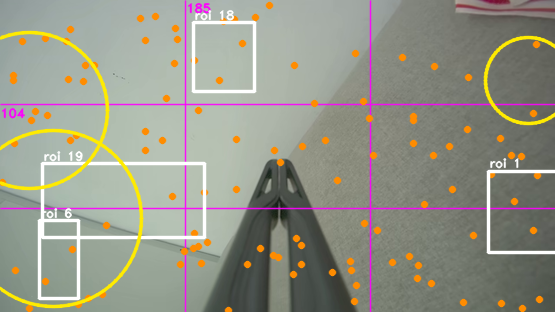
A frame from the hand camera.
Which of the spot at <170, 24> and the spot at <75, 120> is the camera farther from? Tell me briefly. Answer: Looks like the spot at <75, 120>.
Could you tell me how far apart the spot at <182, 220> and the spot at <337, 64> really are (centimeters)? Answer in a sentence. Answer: It comes to 87.0 centimeters.
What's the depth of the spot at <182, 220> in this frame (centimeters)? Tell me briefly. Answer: Estimated at 92.8 centimeters.
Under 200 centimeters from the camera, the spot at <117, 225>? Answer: Yep.
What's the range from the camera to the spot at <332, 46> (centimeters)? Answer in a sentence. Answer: I'd say 55.2 centimeters.
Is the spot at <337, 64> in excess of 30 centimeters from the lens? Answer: Yep.
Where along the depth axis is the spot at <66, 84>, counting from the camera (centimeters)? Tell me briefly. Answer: Depth: 61.8 centimeters.
